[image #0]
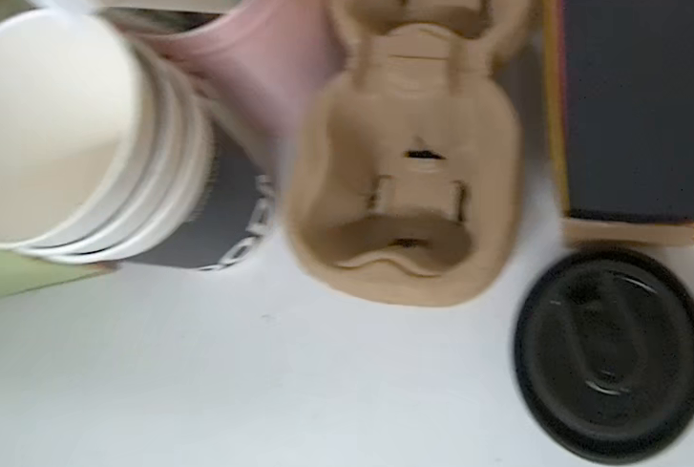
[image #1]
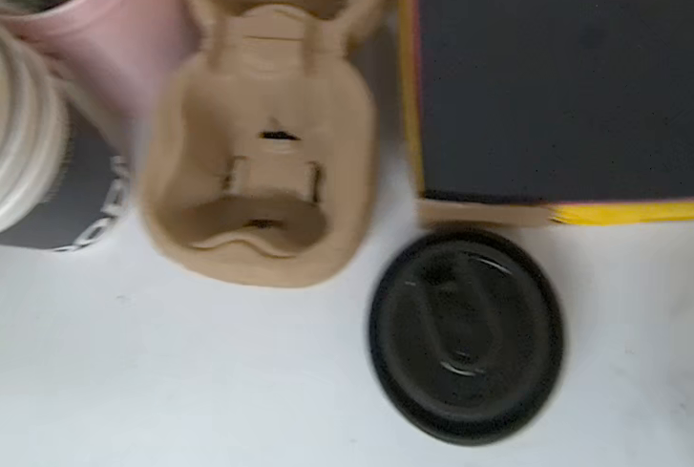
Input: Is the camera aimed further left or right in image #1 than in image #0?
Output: right
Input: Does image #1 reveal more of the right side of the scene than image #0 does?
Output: yes
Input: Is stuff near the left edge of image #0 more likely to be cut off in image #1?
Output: yes
